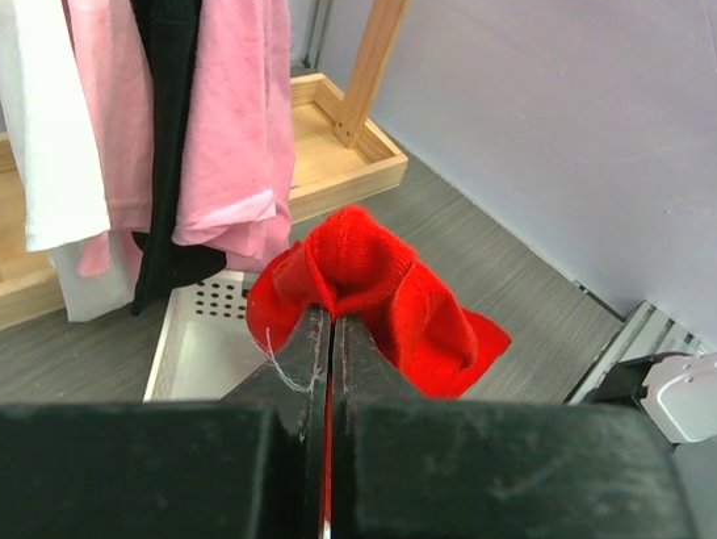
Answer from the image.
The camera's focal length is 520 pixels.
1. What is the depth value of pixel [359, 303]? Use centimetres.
Roughly 13.3 centimetres from the viewpoint.
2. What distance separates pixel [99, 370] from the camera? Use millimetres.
I'd estimate 503 millimetres.
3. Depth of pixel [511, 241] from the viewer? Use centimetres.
Approximately 79.0 centimetres.
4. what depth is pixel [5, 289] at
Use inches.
I'd estimate 18.6 inches.
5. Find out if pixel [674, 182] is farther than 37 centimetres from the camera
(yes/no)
Yes.
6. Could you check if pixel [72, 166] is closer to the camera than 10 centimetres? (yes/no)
No.
